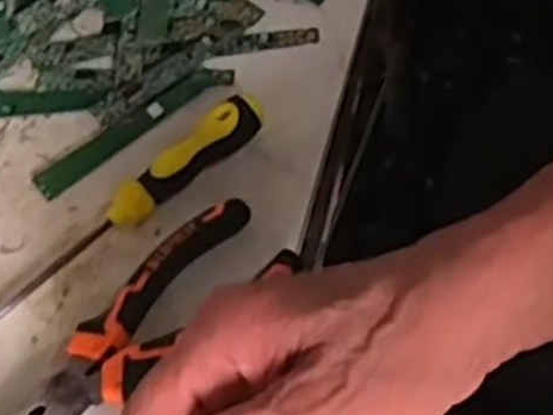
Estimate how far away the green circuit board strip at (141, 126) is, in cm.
47.6
